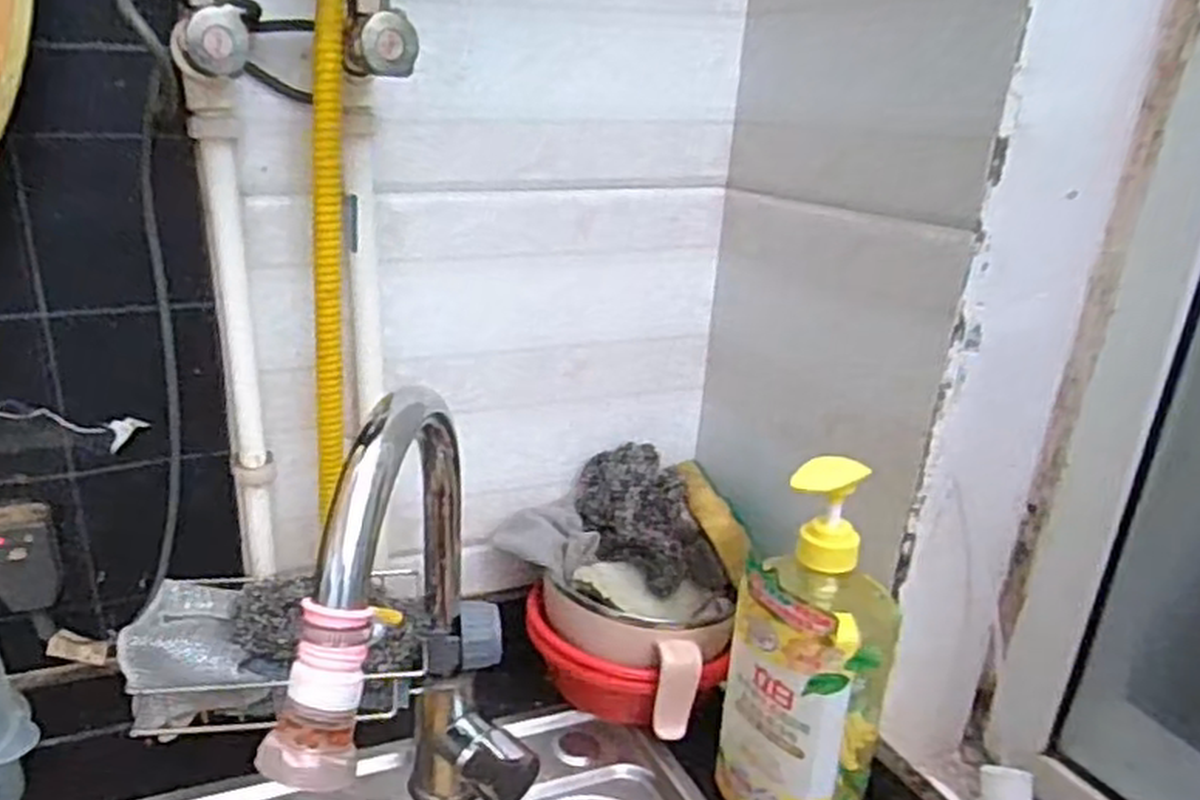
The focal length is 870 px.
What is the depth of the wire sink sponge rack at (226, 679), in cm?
54.2
